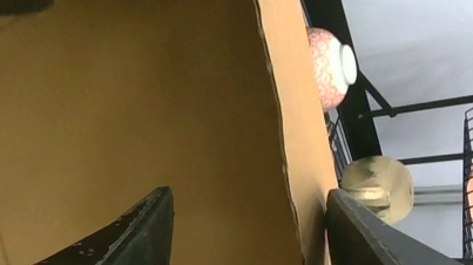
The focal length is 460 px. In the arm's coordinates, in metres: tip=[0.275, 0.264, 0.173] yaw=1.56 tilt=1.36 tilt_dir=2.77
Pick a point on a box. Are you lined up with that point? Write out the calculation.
Box: at (163, 72)
Going straight down, the gripper lands at: (248, 200)
Gap right in the picture: about 0.002 m
Gap up in the picture: about 0.056 m
Picture right, in the arm's axes = (cos(yaw), sin(yaw)) = (cos(1.56), sin(1.56)) = (0.011, 1.000)
Picture up, in the arm's axes = (-sin(yaw), cos(yaw)) = (-1.000, 0.011)
Move = gap right * picture right + gap up * picture up = 0.002 * (0.011, 1.000) + 0.056 * (-1.000, 0.011) = (-0.056, 0.003) m
Goal = tip + move = (0.275, 0.264) + (-0.056, 0.003) = (0.219, 0.267) m
Distance to move = sqrt((-0.056)^2 + 0.003^2) = 0.056 m
Lined up (within 0.02 m)? 0.056 >= 0.02, so no
